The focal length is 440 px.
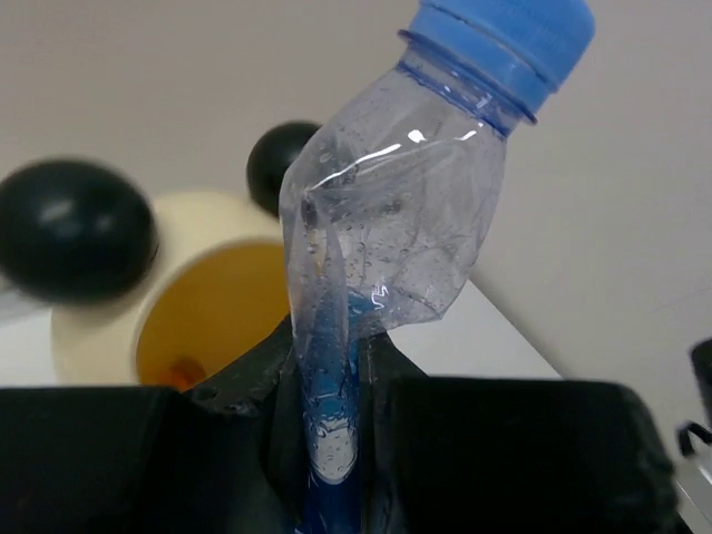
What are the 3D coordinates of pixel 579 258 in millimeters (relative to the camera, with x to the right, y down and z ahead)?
(354, -14, 689)

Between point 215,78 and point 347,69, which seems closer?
point 215,78

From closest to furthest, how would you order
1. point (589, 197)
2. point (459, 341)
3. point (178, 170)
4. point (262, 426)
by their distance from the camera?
point (262, 426)
point (178, 170)
point (589, 197)
point (459, 341)

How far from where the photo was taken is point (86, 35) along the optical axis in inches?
15.64

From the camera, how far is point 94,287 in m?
0.197

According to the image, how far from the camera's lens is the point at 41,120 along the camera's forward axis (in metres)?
0.425

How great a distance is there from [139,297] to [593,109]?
2.123ft

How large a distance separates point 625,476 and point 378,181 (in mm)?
107

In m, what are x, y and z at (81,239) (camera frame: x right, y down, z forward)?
(-0.120, -0.012, 0.190)

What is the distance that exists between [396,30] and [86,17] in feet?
1.258

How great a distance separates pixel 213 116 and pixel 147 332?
37.8 cm

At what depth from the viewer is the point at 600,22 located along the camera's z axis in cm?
58.9

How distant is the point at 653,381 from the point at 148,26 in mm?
793

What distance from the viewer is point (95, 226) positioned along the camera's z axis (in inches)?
7.70

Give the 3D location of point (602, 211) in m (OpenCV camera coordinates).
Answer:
(0.365, -0.083, 0.646)

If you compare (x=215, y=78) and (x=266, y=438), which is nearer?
(x=266, y=438)

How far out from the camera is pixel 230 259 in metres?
0.261

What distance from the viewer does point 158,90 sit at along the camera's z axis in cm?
47.2

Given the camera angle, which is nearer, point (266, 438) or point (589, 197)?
point (266, 438)

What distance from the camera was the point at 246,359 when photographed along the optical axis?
96mm

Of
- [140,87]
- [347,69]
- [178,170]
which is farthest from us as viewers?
[347,69]

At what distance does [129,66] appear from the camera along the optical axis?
0.437 metres

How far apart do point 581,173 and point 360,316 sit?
656 millimetres
